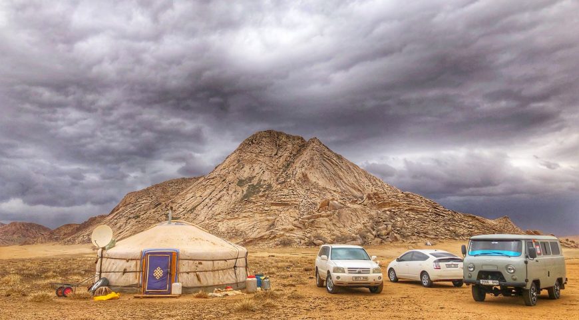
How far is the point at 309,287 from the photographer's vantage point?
793 inches

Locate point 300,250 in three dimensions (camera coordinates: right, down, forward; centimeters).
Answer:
(133, 1090, 5128)

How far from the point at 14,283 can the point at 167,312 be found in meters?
13.8

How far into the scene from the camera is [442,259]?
1888 centimetres

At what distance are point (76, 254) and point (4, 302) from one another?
52.8 metres

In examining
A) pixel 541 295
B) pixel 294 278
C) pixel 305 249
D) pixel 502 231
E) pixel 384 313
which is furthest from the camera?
pixel 502 231

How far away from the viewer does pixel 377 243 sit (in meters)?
53.8

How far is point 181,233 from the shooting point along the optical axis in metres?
19.6

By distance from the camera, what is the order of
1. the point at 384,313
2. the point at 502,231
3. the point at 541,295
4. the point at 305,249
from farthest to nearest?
1. the point at 502,231
2. the point at 305,249
3. the point at 541,295
4. the point at 384,313

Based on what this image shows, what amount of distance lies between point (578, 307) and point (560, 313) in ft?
5.81

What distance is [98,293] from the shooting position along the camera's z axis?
17.5 metres

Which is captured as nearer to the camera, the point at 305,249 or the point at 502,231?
the point at 305,249

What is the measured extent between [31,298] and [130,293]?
12.0ft

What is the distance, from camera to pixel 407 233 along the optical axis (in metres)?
57.3

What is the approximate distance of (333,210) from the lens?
62719 mm

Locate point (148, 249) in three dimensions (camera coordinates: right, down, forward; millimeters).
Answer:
(-6006, 3791, 18109)

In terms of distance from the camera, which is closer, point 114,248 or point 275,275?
point 114,248

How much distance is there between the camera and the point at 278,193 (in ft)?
248

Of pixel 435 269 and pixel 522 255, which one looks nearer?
pixel 522 255

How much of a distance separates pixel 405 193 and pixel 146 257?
62.6m

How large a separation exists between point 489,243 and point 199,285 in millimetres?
11621

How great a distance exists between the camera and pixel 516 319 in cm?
1160

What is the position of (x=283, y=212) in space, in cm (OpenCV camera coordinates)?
(-89, 819, 6656)
